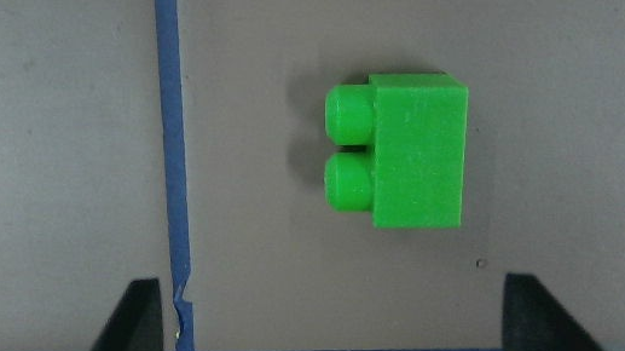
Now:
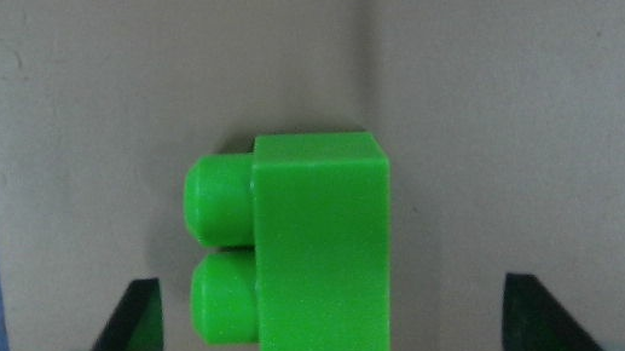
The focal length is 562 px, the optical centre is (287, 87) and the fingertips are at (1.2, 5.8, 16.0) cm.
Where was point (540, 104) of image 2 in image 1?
[572, 58]
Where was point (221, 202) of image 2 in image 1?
[353, 116]
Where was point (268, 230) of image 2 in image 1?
[386, 132]
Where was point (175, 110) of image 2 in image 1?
[315, 54]
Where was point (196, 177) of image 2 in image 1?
[336, 98]
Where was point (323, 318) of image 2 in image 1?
[417, 195]
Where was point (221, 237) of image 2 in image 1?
[352, 139]
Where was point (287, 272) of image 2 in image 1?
[395, 164]
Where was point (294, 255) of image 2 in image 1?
[401, 151]
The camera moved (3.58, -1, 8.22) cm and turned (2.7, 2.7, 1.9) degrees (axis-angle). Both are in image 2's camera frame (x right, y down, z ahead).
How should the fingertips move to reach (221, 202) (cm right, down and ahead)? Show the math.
Match in image 1: (353, 116)
Lens distortion: small
Corrected for the turn = (353, 116) rotated by (-2.7, -2.7, -1.9) degrees = (328, 141)
Shift in x = 328 - 221 = 107 px
Pixels from centre = 328 - 287 = 41 px
Depth = (focal length * move right - pixels from centre * move ahead) / shift = (562 * 3.58 - 41 * 8.22) / 107 = (2011.96 - 337.02) / 107 = 1674.94 / 107 = 15.7 cm
Right of the camera = (x - centre x) * depth / focal length = (221 - 287) * 15.7 / 562 = -1.8 cm
Down from the camera = (y - centre y) * depth / focal length = (202 - 87) * 15.7 / 562 = 3.2 cm
From the fingertips = (right, down, depth) - fingertips = (-1.8, 3.2, 15.7) - (1.2, 5.8, 16.0) = (-3.0, -2.6, -0.3) cm
Between the fingers? no
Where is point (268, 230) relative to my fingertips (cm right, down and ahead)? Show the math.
Match in image 1: (386, 132)
Lens distortion: small
Corrected for the turn = (386, 132) rotated by (-2.7, -2.7, -1.9) degrees = (361, 155)
Shift in x = 361 - 268 = 93 px
Pixels from centre = 361 - 287 = 74 px
Depth = (focal length * move right - pixels from centre * move ahead) / shift = (562 * 3.58 - 74 * 8.22) / 93 = (2011.96 - 608.28) / 93 = 1403.68 / 93 = 15.1 cm
Right of the camera = (x - centre x) * depth / focal length = (268 - 287) * 15.1 / 562 = -0.5 cm
Down from the camera = (y - centre y) * depth / focal length = (230 - 87) * 15.1 / 562 = 3.8 cm
From the fingertips = (right, down, depth) - fingertips = (-0.5, 3.8, 15.1) - (1.2, 5.8, 16.0) = (-1.7, -2.0, -0.9) cm
Between the fingers? no
